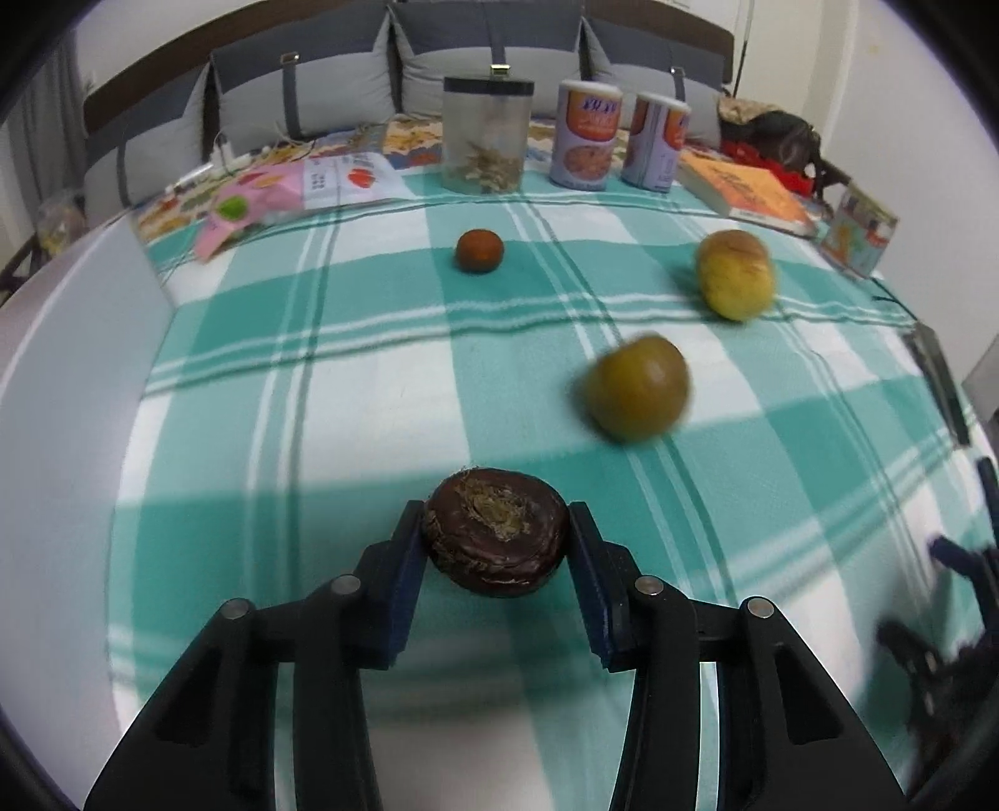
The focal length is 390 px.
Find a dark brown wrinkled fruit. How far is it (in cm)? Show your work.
Position in the image: (494, 528)
Edges: (423, 520), (564, 545)
Apparent size = √((564 − 423)² + (545 − 520)²) = 143 px
Real size ≈ 4.0 cm
Distance from the camera = focal length × real size ÷ apparent size = 390 × 4.0 ÷ 143 = 10.9 cm
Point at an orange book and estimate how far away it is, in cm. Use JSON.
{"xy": [740, 193], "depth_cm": 36.2}
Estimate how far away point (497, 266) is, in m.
0.245
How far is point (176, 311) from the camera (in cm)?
22.7
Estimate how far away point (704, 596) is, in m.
0.128
